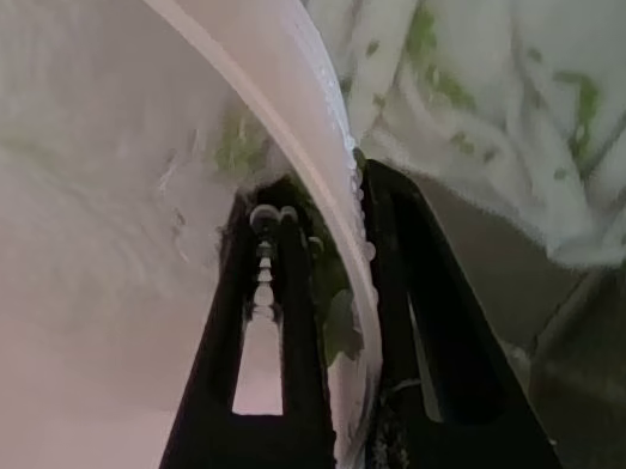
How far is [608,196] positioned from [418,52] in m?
0.116

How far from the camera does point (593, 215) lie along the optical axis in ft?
1.285

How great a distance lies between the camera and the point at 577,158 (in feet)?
1.240

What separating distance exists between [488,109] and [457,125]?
0.018 m

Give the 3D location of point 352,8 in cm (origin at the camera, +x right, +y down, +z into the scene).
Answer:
(1.8, -10.9, 37.4)

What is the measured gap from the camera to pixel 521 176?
395 millimetres

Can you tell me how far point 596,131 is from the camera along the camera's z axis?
0.368 meters

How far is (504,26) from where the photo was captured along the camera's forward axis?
0.349m

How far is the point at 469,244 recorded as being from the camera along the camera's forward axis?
0.447 metres

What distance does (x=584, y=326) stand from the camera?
0.445 m

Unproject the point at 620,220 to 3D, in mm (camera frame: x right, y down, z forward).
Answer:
(151, -7, 394)

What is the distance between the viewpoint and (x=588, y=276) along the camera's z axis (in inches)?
17.41

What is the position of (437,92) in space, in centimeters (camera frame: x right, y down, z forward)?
(6.0, -7.0, 38.5)

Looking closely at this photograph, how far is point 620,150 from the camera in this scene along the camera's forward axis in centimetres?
36.9
